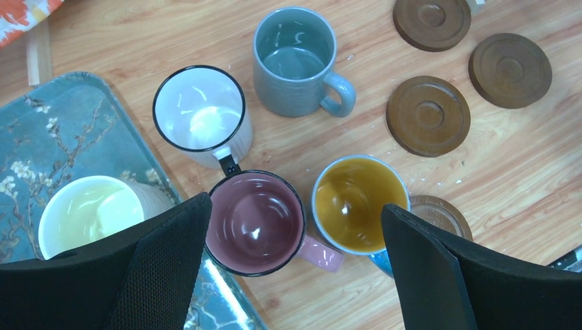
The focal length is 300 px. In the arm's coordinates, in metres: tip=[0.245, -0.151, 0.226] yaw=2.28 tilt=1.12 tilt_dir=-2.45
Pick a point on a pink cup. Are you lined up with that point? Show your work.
Pink cup: pixel (257, 237)
Spot straight below the gripper: (290, 226)
Error right in the image ≈ -0.038 m
Error up in the image ≈ -0.012 m
Image right, in the arm's axes = (cos(yaw), sin(yaw)) = (cos(2.28), sin(2.28)) = (-0.651, 0.759)
Image up, in the arm's axes = (-sin(yaw), cos(yaw)) = (-0.759, -0.651)
Move = error right · image right + error up · image up = -0.038 · (-0.651, 0.759) + (-0.012) · (-0.759, -0.651) = (0.034, -0.021) m
Goal = tip + move = (0.245, -0.151) + (0.034, -0.021) = (0.279, -0.172) m
Distance to move = √(0.034² + (-0.021)²) = 0.040 m
Lined up (within 0.02 m)? 0.040 ≥ 0.02, so no
